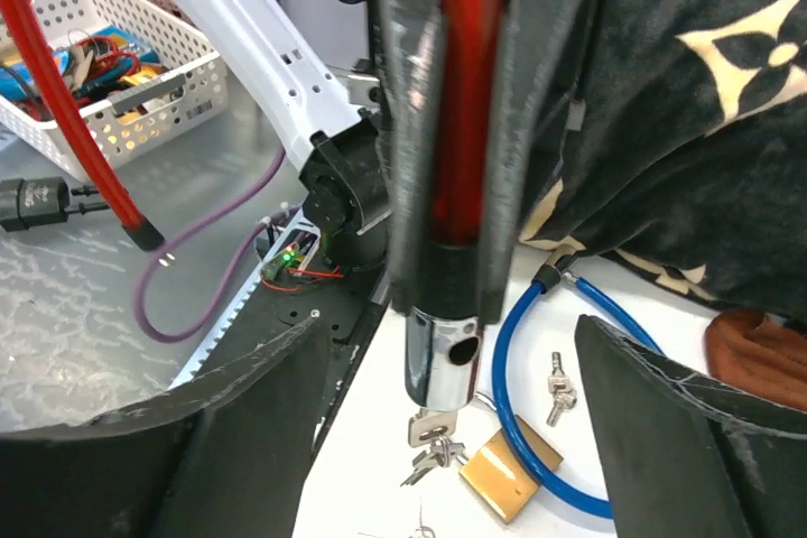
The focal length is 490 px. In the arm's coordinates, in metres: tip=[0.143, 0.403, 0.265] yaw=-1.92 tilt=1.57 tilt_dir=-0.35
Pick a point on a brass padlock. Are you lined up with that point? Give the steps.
Brass padlock: at (494, 473)
Going straight down, the gripper lands at: (453, 325)
Offset right in the image ~ 0.057 m
Offset up in the image ~ 0.028 m, ignoring height (the point only appears below the landing spot because of the viewpoint)
Image right, in the arm's axes = (cos(yaw), sin(yaw)) = (cos(-1.92), sin(-1.92)) = (-0.342, -0.940)
Image up, in the arm's axes = (-sin(yaw), cos(yaw)) = (0.940, -0.342)
Move = offset right * image right + offset up * image up = 0.057 * (-0.342, -0.940) + 0.028 * (0.940, -0.342) = (0.007, -0.063) m
Target = tip + move = (0.143, 0.403) + (0.007, -0.063) = (0.150, 0.340) m
Distance to move = sqrt(0.007**2 + (-0.063)**2) = 0.063 m
Lined up (within 0.02 m)? 0.063 >= 0.02, so no
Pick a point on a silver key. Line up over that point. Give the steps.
Silver key: at (560, 386)
Going straight down, the gripper lands at: (453, 325)
Offset right in the image ~ 0.121 m
Offset up in the image ~ 0.106 m, ignoring height (the point only appears below the landing spot because of the viewpoint)
Image right, in the arm's axes = (cos(yaw), sin(yaw)) = (cos(-1.92), sin(-1.92)) = (-0.342, -0.940)
Image up, in the arm's axes = (-sin(yaw), cos(yaw)) = (0.940, -0.342)
Move = offset right * image right + offset up * image up = 0.121 * (-0.342, -0.940) + 0.106 * (0.940, -0.342) = (0.058, -0.150) m
Target = tip + move = (0.143, 0.403) + (0.058, -0.150) = (0.201, 0.253) m
Distance to move = sqrt(0.058**2 + (-0.150)**2) = 0.161 m
Lined up already (within 0.02 m)? 0.161 >= 0.02, so no
